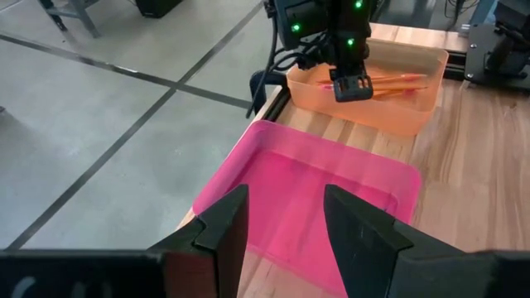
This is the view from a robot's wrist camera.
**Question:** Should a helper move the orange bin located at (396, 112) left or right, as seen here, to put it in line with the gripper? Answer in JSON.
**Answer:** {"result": "left"}

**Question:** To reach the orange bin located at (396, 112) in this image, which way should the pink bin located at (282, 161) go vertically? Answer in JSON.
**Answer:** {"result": "up"}

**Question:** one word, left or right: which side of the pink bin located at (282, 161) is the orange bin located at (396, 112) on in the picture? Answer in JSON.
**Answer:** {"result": "right"}

